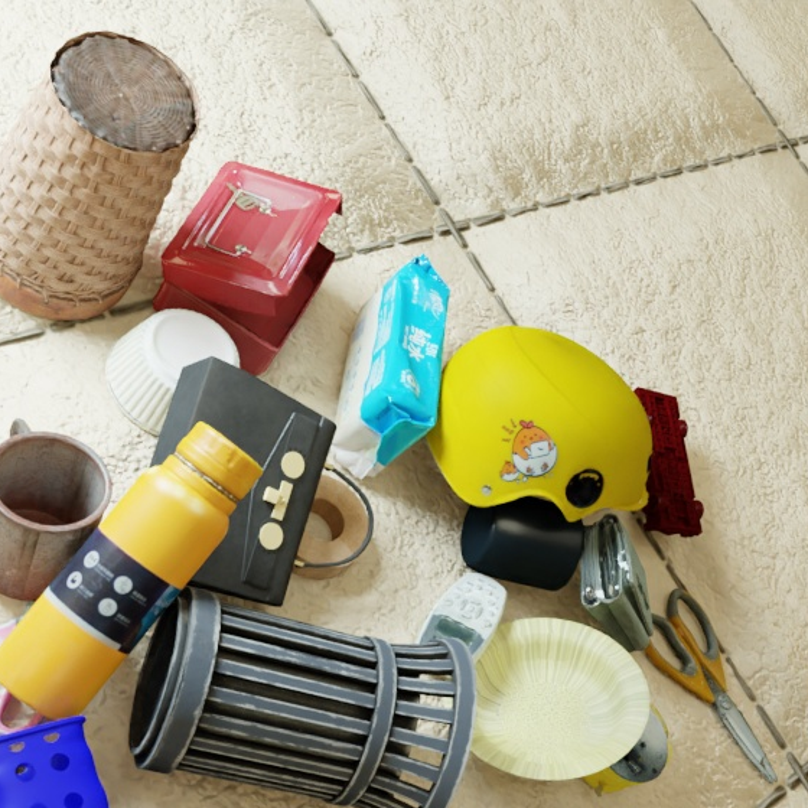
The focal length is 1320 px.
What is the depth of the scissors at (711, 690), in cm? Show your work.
Edges: (679, 588), (768, 781)
Physical size parallel to the image plane ~ 22.2 cm
Size in pixels = sqrt((768 - 679)**2 + (781 - 588)**2) = 213 px
Distance from the camera = focal length * physical size / size in pixels = 1320 * 22.2 / 213 = 137.6 cm
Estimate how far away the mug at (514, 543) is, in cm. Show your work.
Edges: (460, 542), (584, 542)
Physical size parallel to the image plane ~ 12.0 cm
Size in pixels = 584 - 460 = 124 px
Distance from the camera = focal length * physical size / size in pixels = 1320 * 12.0 / 124 = 127.7 cm
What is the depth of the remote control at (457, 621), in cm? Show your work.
Edges: (467, 570), (427, 643)
Physical size parallel to the image plane ~ 7.7 cm
Size in pixels = sqrt((467 - 427)**2 + (643 - 570)**2) = 83 px
Distance from the camera = focal length * physical size / size in pixels = 1320 * 7.7 / 83 = 122.5 cm
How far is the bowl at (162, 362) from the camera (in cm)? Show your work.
Edges: (120, 410), (221, 326)
Physical size parallel to the image plane ~ 11.6 cm
Size in pixels = sqrt((221 - 120)**2 + (410 - 326)**2) = 131 px
Distance from the camera = focal length * physical size / size in pixels = 1320 * 11.6 / 131 = 116.9 cm
